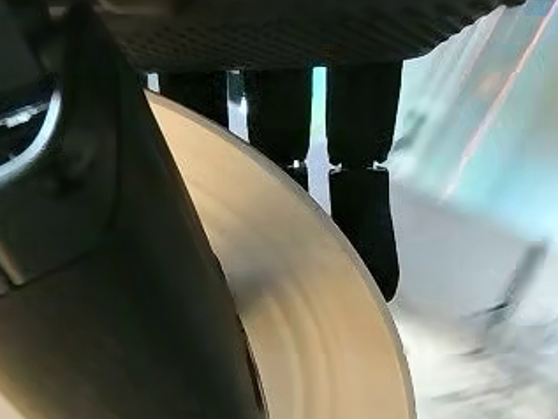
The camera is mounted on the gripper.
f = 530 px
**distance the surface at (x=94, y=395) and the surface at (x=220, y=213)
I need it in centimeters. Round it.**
around 4 cm

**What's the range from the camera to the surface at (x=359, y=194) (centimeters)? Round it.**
around 14 cm

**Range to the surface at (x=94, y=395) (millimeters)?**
around 70 mm

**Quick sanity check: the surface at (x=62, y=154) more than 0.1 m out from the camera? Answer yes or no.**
no

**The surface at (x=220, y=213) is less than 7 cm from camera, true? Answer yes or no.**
no

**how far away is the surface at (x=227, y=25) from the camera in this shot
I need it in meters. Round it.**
around 0.07 m

